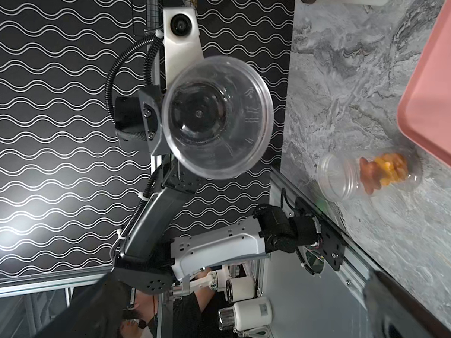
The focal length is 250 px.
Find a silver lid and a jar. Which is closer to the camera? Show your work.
Silver lid: at (228, 311), depth: about 88.5 cm
Jar: at (352, 173), depth: about 31.8 cm
Compare the depths: 31.8 < 88.5
Closer to the camera: jar
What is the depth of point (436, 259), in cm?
33.1
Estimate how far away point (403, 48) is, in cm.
37.4
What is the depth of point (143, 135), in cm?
35.8
